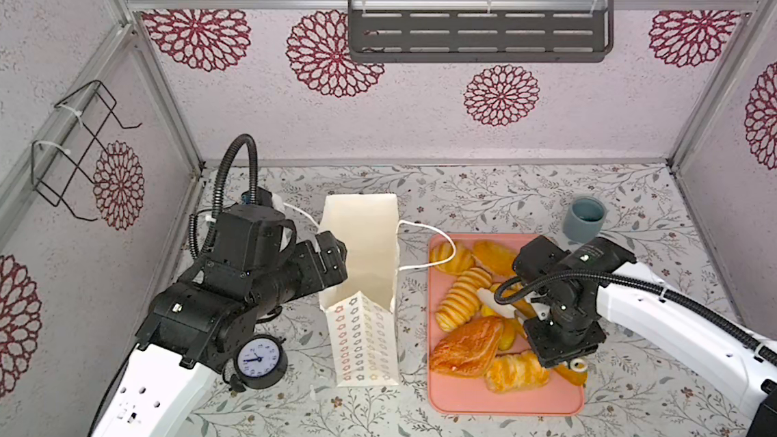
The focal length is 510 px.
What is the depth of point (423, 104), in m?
1.170
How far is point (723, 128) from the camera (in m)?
1.118
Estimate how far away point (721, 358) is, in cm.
46.8
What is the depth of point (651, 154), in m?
1.276
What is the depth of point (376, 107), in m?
1.162
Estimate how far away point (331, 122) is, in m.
1.198
